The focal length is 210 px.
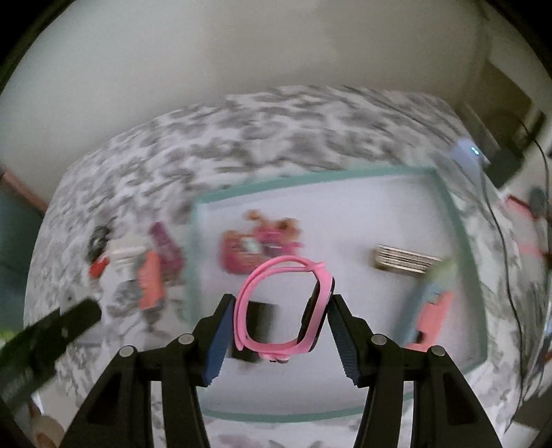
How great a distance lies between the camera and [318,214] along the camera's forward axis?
224mm

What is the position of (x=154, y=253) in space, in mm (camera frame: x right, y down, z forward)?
(-151, 13, 224)

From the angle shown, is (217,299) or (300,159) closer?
(217,299)

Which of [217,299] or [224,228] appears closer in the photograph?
[217,299]

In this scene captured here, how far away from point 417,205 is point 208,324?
0.244 meters

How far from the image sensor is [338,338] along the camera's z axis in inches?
3.69

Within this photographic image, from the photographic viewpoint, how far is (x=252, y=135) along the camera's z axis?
293 millimetres

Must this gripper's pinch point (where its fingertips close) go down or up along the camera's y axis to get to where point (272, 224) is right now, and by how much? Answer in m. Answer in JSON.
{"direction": "up", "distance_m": 0.054}

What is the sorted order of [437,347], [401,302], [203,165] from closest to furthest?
[437,347] < [401,302] < [203,165]

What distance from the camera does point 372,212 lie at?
0.215 m

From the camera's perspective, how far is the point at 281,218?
22.8 centimetres

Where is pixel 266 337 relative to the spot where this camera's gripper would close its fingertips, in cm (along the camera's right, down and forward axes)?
(-1.3, 5.1, 5.2)

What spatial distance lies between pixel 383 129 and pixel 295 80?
0.245m

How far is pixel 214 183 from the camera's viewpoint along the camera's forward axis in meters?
0.260

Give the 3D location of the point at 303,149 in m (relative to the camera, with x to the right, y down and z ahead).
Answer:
(0.031, -0.125, 0.264)

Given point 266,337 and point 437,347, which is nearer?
point 437,347

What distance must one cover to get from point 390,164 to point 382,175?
1.91 inches

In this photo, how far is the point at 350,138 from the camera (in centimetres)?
26.3

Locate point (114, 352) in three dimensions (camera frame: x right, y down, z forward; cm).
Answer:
(-23.0, 15.2, 19.8)

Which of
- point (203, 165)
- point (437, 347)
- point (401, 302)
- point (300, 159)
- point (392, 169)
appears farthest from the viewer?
point (203, 165)

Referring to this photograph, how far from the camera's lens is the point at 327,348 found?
0.173 meters

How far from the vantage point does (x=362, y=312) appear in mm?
180

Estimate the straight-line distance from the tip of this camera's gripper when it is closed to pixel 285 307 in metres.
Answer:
0.069

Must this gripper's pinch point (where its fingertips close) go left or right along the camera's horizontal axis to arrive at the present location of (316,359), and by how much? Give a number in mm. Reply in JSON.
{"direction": "right", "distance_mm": 32}

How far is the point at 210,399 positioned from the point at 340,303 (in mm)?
179

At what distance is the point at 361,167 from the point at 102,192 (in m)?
0.495

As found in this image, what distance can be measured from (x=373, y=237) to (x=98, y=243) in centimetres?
39.6
